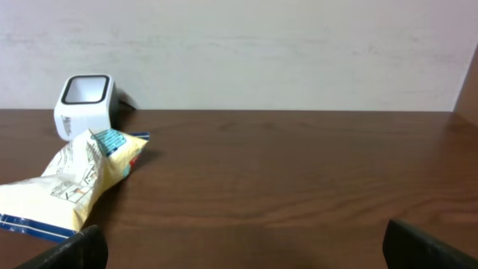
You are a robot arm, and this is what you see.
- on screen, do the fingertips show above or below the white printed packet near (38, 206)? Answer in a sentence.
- In the image, the fingertips are below the white printed packet near (38, 206).
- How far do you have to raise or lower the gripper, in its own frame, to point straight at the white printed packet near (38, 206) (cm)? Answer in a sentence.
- It's 8.9cm down in the gripper's frame.
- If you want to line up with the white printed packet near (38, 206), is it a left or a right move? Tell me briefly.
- Going by the photo, left.
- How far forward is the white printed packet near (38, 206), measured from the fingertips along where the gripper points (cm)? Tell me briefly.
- Approximately 14.3cm.
